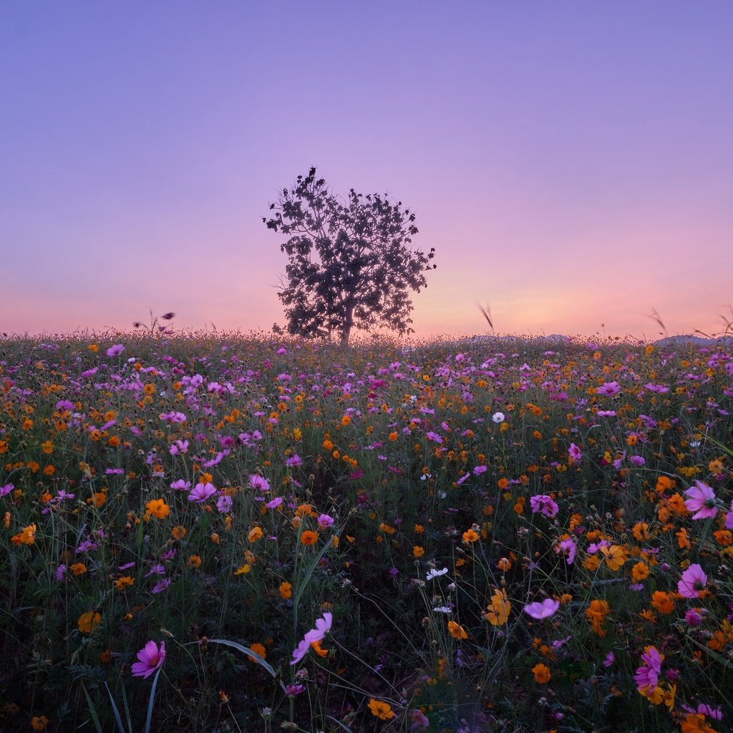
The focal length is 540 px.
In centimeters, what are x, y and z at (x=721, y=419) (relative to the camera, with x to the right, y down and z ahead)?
(251, 37, 380)

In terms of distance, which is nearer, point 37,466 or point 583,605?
point 583,605

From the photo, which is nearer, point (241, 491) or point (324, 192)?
point (241, 491)

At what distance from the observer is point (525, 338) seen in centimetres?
1698

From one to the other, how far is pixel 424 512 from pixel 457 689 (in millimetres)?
1450

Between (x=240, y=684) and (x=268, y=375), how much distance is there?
6597 millimetres

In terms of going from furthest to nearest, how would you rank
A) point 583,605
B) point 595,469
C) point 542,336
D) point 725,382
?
point 542,336
point 725,382
point 595,469
point 583,605

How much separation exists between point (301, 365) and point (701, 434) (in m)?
7.07

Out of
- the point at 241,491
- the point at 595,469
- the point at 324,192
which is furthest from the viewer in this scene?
the point at 324,192

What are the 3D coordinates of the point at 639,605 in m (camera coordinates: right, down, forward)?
(1.04, 0.91, 2.06)

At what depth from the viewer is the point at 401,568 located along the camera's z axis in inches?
114

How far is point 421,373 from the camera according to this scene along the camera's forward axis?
712cm

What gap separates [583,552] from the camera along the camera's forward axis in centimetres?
247

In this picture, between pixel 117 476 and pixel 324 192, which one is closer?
pixel 117 476

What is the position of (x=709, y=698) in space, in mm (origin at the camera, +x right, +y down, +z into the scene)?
(1077, 1041, 1688)

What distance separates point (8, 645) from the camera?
2.07 m

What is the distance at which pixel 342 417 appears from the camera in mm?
4242

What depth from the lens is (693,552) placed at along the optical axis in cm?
233

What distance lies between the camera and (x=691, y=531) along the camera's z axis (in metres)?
2.50

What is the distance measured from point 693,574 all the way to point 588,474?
166cm

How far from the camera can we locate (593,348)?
11.9 m

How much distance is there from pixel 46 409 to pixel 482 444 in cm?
345

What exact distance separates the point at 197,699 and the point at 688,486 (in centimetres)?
254
